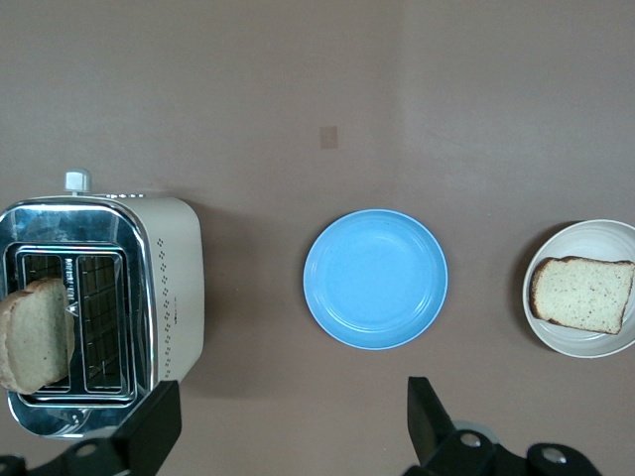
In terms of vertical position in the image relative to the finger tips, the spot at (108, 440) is further down.
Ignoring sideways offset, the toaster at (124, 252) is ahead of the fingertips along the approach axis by 8 inches.
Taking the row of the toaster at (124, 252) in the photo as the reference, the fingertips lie below it.
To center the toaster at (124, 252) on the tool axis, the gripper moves 7 inches left and 1 inch up.
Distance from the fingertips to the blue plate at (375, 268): 15 inches.
